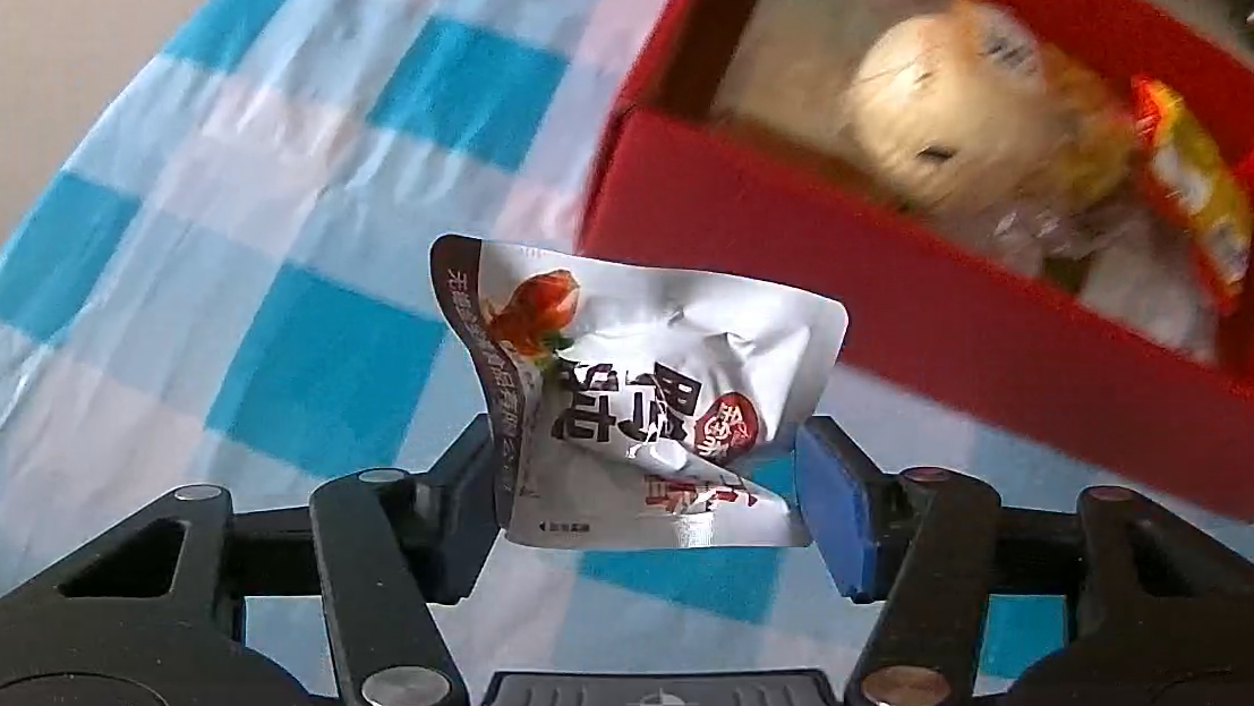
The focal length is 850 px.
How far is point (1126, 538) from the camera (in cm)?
8.1
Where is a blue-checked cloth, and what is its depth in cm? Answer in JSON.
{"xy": [212, 298], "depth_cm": 22.7}
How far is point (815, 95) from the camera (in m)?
0.261
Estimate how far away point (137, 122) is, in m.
0.249
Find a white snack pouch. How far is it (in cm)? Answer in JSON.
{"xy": [634, 390], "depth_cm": 14.7}
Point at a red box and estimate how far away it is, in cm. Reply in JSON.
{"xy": [1251, 436], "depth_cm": 21.7}
